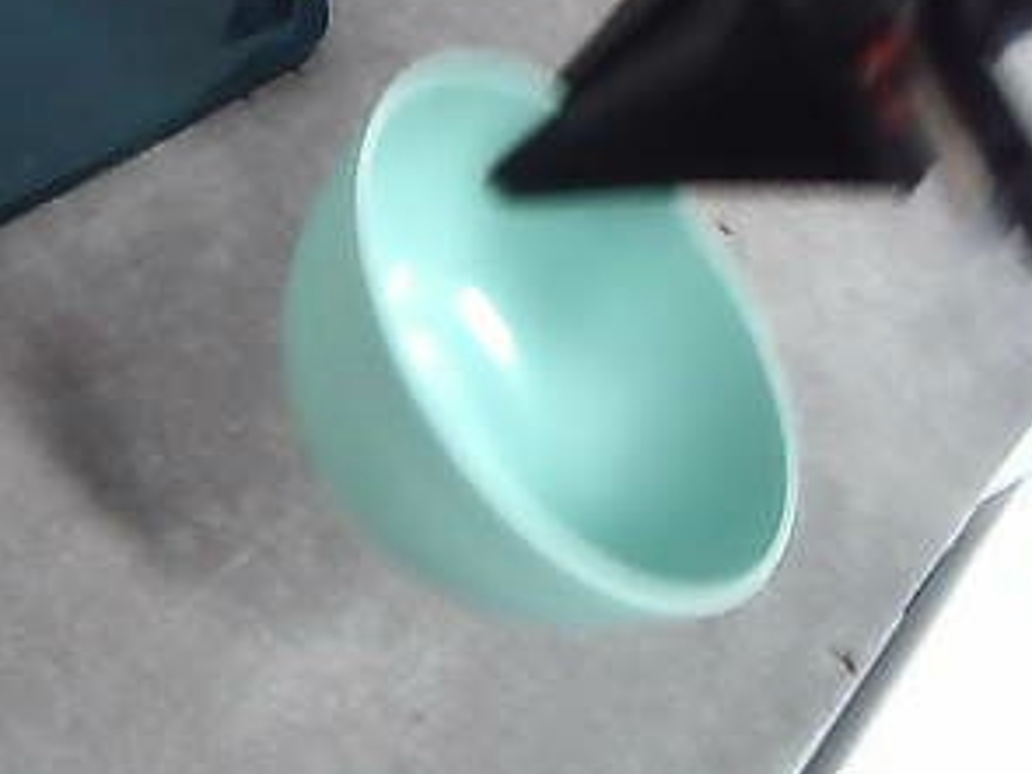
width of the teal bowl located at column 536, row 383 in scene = 11.9 cm.
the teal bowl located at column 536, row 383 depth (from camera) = 39.5 cm.
